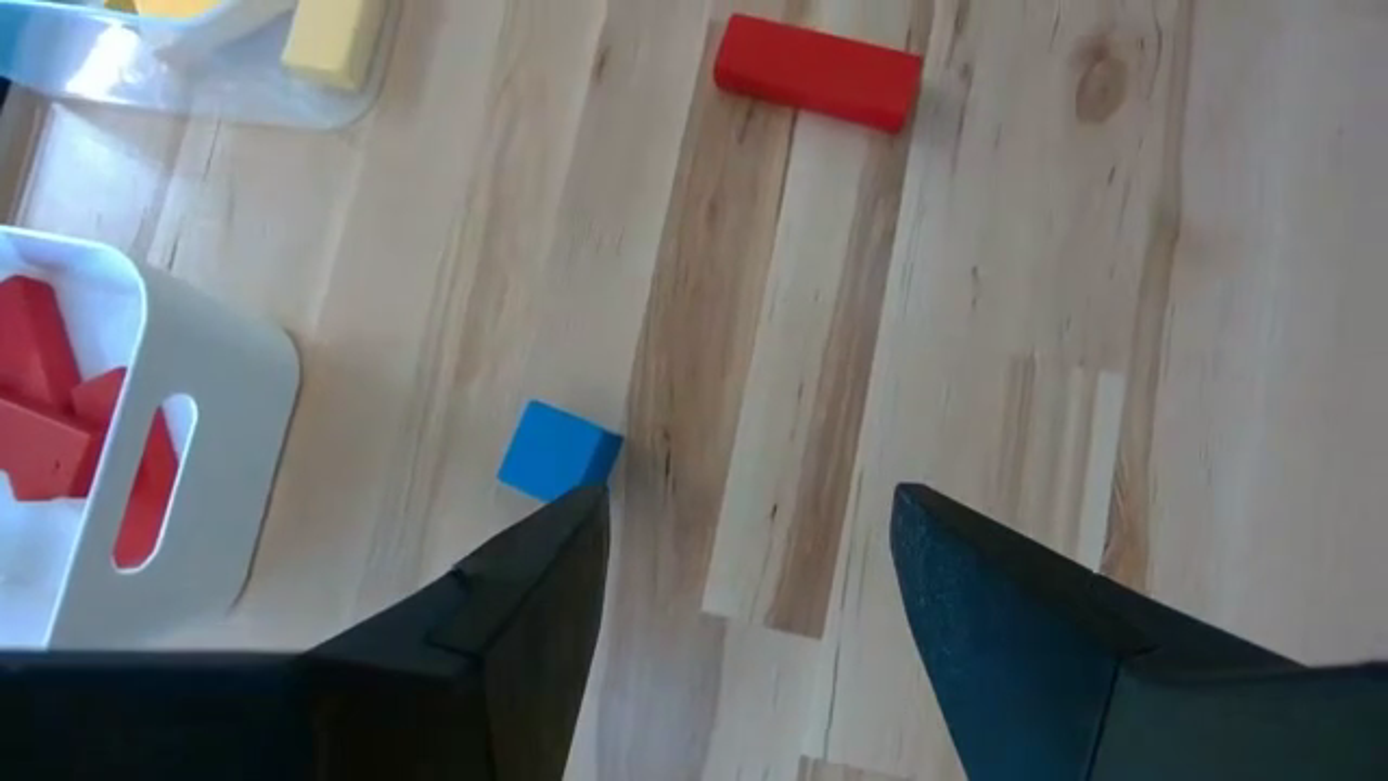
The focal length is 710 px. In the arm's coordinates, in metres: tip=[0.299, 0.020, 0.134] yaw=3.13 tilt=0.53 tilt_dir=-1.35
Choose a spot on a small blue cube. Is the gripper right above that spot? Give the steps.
Small blue cube: pixel (560, 454)
Where the gripper would land: (783, 517)
Gap right in the image ≈ -0.074 m
Gap up in the image ≈ 0.022 m
Image right, in the arm's axes = (cos(yaw), sin(yaw)) = (cos(3.13), sin(3.13)) = (-1.000, 0.012)
Image up, in the arm's axes = (-sin(yaw), cos(yaw)) = (-0.012, -1.000)
Move = gap right × image right + gap up × image up = -0.074 × (-1.000, 0.012) + 0.022 × (-0.012, -1.000) = (0.074, -0.023) m
Target = tip + move = (0.299, 0.020) + (0.074, -0.023) = (0.373, -0.003) m
Length of the move = √(0.074² + (-0.023)²) = 0.077 m
Lined up (within 0.02 m)? 0.077 ≥ 0.02, so no
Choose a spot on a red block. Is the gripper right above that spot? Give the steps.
Red block: pixel (50, 443)
Where the gripper would land: (783, 517)
Gap right in the image ≈ -0.269 m
Gap up in the image ≈ 0.028 m
Image right, in the arm's axes = (cos(yaw), sin(yaw)) = (cos(3.13), sin(3.13)) = (-1.000, 0.012)
Image up, in the arm's axes = (-sin(yaw), cos(yaw)) = (-0.012, -1.000)
Move = gap right × image right + gap up × image up = -0.269 × (-1.000, 0.012) + 0.028 × (-0.012, -1.000) = (0.269, -0.031) m
Target = tip + move = (0.299, 0.020) + (0.269, -0.031) = (0.568, -0.011) m
Length of the move = √(0.269² + (-0.031)²) = 0.271 m
Lined up (within 0.02 m)? 0.271 ≥ 0.02, so no
